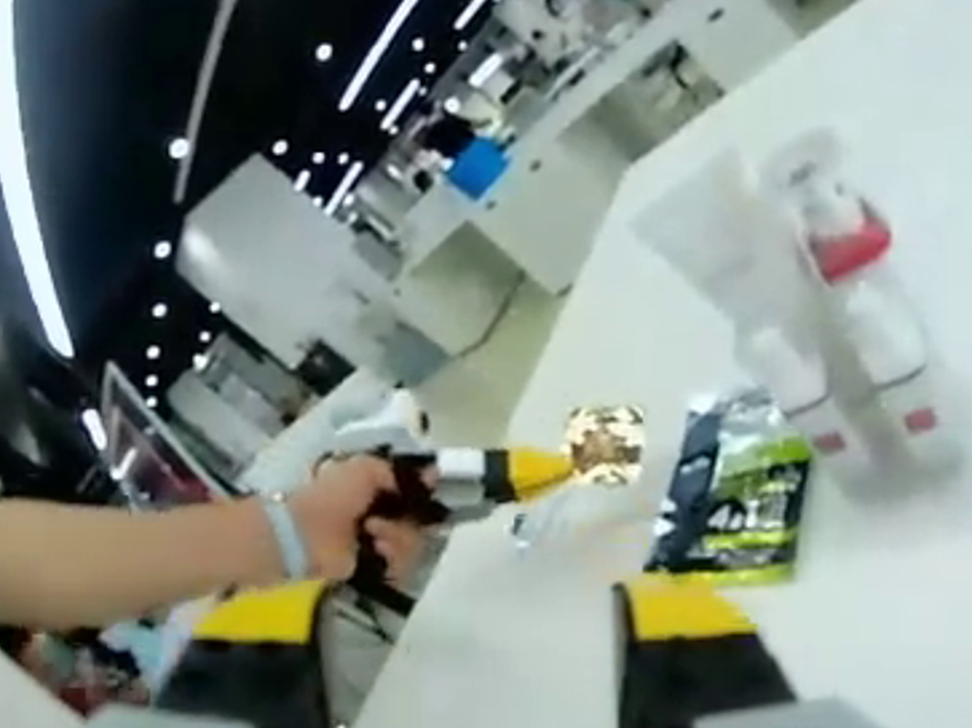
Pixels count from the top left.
is the crinkled gold foil packet @ 606,437 over 100 mm wide
Return JSON.
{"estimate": false}
In terms of depth, which comes first from the camera: the crinkled gold foil packet @ 606,437 or the green packet @ 729,517? Return JSON.
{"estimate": "green packet"}
